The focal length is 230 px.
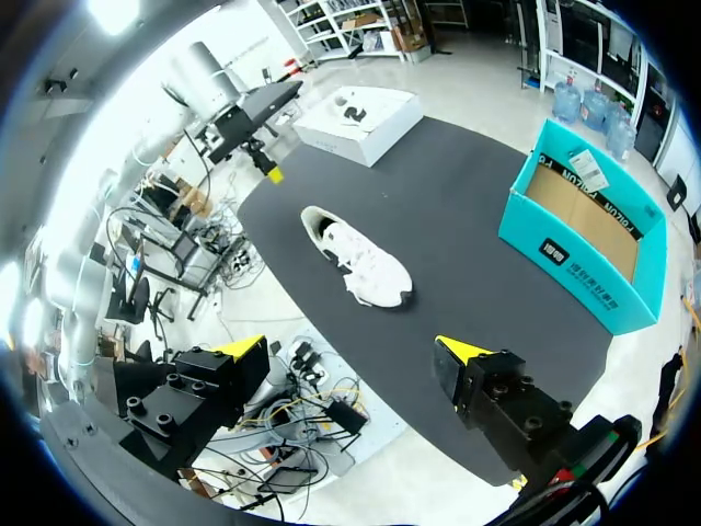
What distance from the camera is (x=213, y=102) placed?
11.68 inches

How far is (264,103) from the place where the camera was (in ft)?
4.542

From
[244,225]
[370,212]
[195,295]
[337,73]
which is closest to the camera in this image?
[370,212]

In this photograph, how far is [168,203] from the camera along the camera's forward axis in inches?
130.05

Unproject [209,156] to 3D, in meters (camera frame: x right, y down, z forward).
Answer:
(-0.280, -0.201, 0.362)

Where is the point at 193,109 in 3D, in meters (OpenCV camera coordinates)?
(-0.309, -0.291, 0.300)

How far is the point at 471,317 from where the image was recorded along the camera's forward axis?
39.6cm

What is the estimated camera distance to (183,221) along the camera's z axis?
6.499 ft

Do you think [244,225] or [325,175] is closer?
[325,175]

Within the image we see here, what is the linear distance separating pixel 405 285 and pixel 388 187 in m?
0.292

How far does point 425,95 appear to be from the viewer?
1939mm

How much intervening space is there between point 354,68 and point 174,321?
453.3 cm

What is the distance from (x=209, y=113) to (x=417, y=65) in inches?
133.47

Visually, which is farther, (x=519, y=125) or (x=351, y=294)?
(x=519, y=125)

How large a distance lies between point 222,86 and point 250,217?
20.77 inches

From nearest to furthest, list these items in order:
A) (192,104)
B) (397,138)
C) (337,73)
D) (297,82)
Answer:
1. (192,104)
2. (397,138)
3. (297,82)
4. (337,73)

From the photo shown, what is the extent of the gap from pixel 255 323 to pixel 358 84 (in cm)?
314.4

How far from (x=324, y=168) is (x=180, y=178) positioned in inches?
173.75

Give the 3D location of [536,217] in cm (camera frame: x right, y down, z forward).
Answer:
(30.3, -6.7, 28.9)

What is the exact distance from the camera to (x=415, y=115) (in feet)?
2.070

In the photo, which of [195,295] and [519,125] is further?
[195,295]

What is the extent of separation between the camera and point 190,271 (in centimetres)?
166.7

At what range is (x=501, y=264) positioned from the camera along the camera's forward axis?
0.407m
